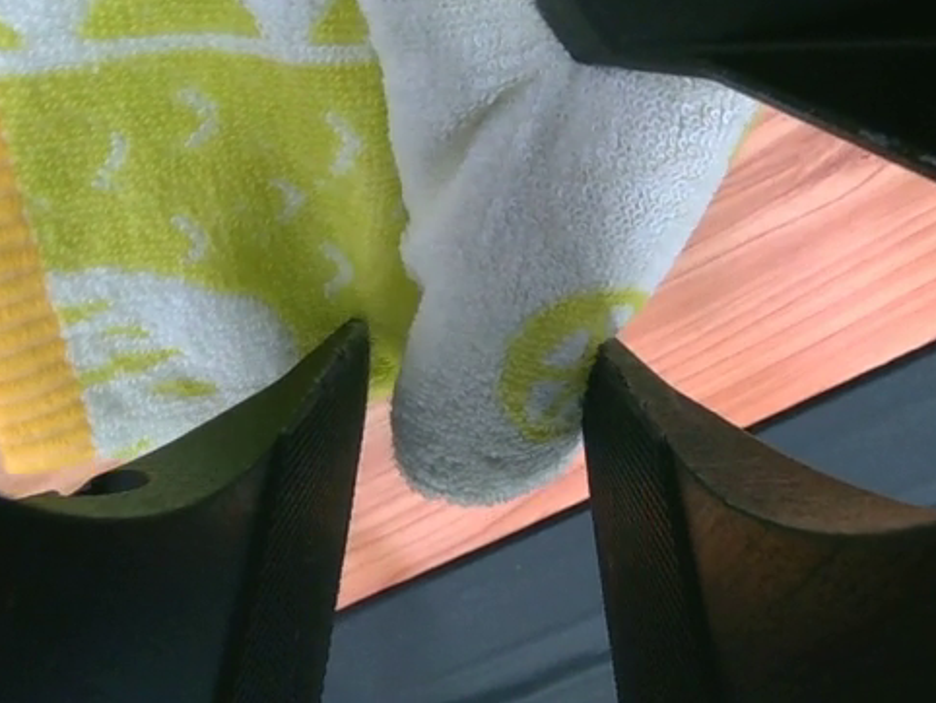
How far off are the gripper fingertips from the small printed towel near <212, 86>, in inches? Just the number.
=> 2.7
